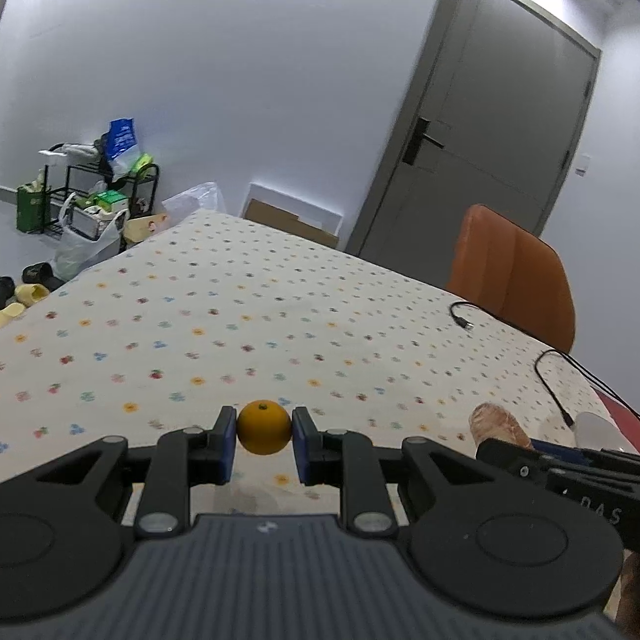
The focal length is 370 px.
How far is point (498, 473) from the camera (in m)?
0.070
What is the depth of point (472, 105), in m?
1.233
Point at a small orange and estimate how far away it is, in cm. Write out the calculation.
Position in the image: (263, 421)
Endpoints: (264, 400), (264, 455)
Size in the image = 455 - 400 = 55 px
Physical size ~ 2.2 cm
Distance = focal length * physical size / size in the image = 370 * 2.2 / 55 = 14.8 cm
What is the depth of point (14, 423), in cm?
15.1
